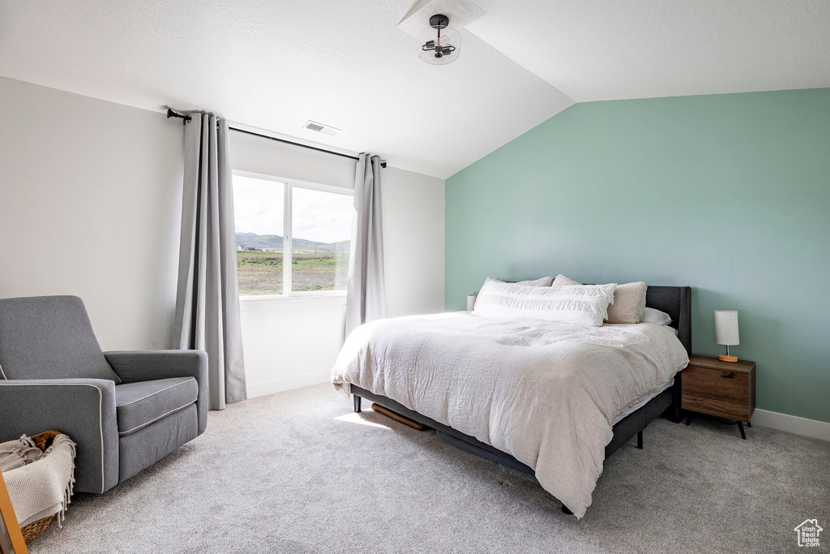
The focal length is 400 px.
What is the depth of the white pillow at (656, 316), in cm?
305.1
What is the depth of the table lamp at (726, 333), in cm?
276.2
